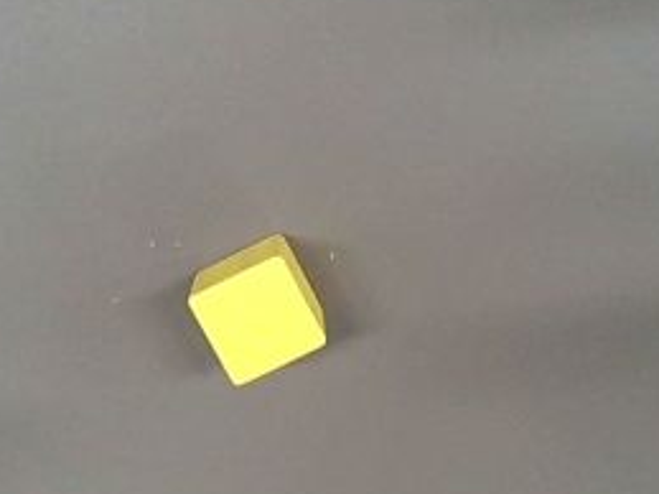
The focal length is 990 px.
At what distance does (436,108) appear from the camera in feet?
1.59

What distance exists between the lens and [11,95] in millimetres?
476

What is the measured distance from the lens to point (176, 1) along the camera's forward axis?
46.9cm

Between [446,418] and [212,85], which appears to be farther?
[446,418]

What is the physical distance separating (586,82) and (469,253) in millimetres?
101

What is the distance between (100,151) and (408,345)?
7.28 inches

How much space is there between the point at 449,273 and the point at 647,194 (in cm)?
10.6

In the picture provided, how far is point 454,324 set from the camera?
0.51m

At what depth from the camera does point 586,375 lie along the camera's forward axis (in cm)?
52.1

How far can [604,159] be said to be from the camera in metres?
0.49

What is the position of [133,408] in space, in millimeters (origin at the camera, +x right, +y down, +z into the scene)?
(-104, 85, 516)

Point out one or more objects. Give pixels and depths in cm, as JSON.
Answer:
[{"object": "block", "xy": [258, 309], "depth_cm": 45.5}]

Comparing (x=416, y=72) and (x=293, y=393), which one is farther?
(x=293, y=393)

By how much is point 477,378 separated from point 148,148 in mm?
206

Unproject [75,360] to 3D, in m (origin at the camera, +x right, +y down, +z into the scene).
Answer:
(-0.133, 0.059, 0.508)

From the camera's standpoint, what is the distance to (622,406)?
525 millimetres

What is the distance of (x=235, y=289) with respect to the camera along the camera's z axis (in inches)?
17.81
